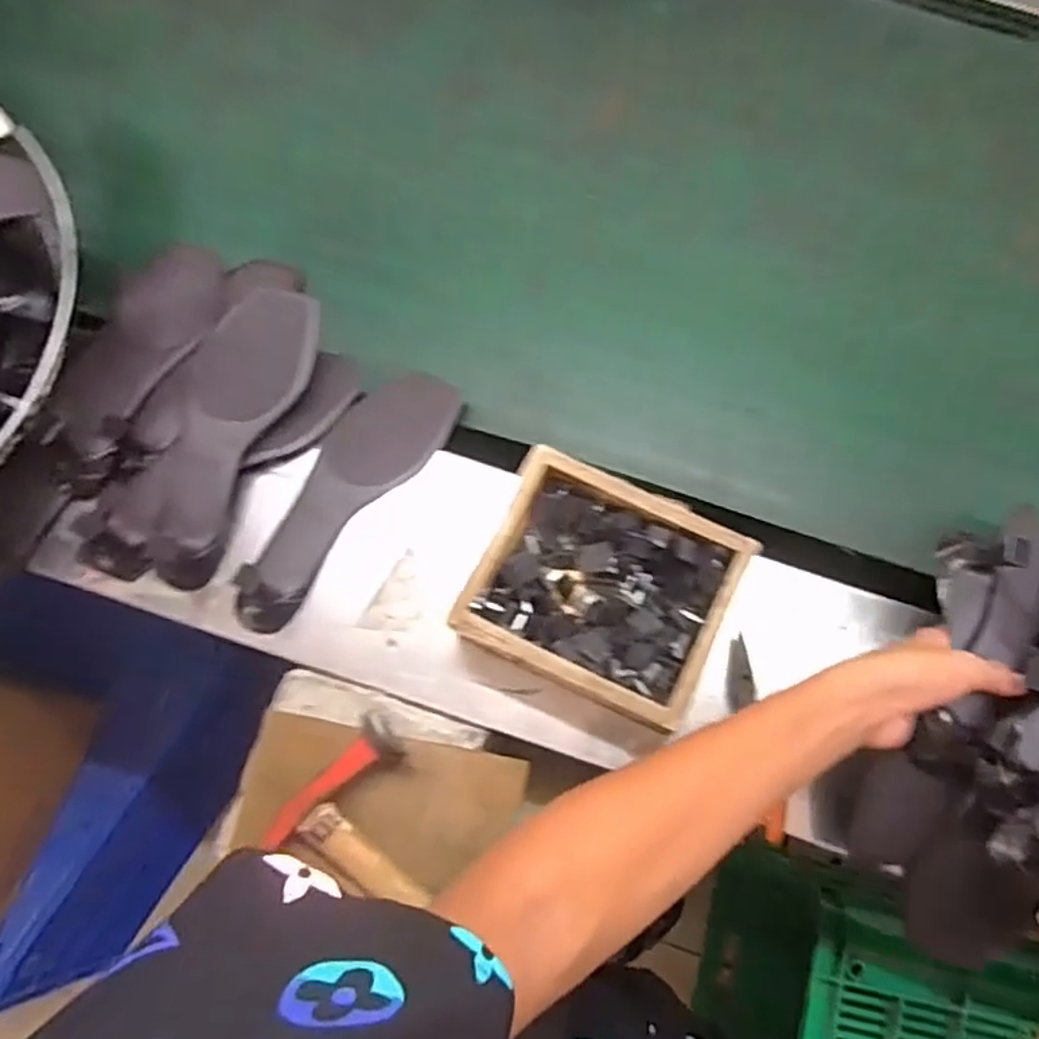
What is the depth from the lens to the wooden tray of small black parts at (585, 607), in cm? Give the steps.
Edge pixels: (490, 542), (713, 646)
Physical size parallel to the image plane ≈ 18.1 cm
Size in the image = √((713 − 490)² + (646 − 542)²) = 246 px
Focal length ≈ 780 px
Distance = focal length × physical size ÷ size in the image = 780 × 18.1 ÷ 246 = 57.4 cm
